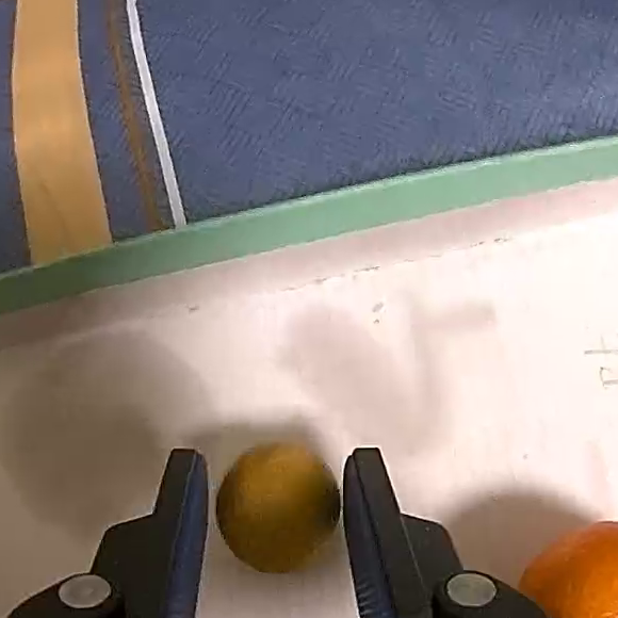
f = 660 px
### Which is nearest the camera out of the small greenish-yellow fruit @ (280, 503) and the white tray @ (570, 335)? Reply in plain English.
In this photo, of the small greenish-yellow fruit @ (280, 503) and the white tray @ (570, 335), the one closer to the camera is the small greenish-yellow fruit.

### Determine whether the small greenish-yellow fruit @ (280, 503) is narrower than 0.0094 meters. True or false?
False

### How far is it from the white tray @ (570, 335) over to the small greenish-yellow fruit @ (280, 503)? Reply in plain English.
The distance of the white tray @ (570, 335) from the small greenish-yellow fruit @ (280, 503) is about 77 millimeters.

